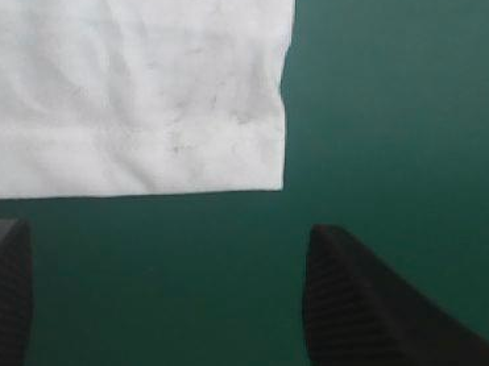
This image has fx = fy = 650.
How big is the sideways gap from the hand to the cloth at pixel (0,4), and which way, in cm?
left 4.7cm
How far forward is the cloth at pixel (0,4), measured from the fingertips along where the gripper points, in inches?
3.1in
